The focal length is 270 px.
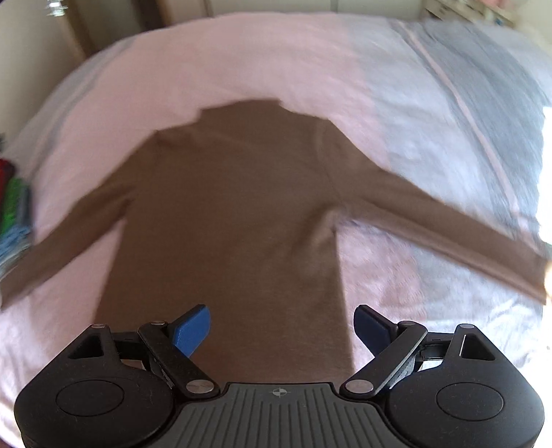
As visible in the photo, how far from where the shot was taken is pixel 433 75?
21.73 inches

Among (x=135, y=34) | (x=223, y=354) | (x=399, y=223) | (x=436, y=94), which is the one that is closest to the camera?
(x=223, y=354)

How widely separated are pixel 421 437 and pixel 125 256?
0.41m

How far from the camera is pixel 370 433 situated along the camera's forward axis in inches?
1.52

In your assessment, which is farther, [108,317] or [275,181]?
[275,181]

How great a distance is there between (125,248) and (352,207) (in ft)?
1.12

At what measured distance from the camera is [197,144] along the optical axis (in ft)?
1.49

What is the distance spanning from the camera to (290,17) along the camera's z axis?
2.443ft

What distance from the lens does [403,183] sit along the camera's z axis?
396mm

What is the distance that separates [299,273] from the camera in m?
0.33

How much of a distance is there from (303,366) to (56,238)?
49.3cm

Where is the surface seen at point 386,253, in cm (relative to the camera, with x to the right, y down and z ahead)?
(15.0, 3.9, 34.3)

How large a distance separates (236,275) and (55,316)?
325 mm

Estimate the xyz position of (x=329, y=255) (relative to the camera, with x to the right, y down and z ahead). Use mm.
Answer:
(68, 40, 339)

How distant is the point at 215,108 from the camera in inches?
19.77

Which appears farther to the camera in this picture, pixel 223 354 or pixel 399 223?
pixel 399 223

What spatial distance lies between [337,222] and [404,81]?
0.44 m

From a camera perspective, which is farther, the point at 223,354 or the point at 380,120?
the point at 380,120

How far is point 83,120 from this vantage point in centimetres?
56.4

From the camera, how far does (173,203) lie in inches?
15.59

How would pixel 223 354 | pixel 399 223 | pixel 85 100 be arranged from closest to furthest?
pixel 223 354 < pixel 399 223 < pixel 85 100

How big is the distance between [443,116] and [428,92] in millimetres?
88

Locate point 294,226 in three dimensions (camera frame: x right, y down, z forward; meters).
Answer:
(0.025, 0.004, 0.362)
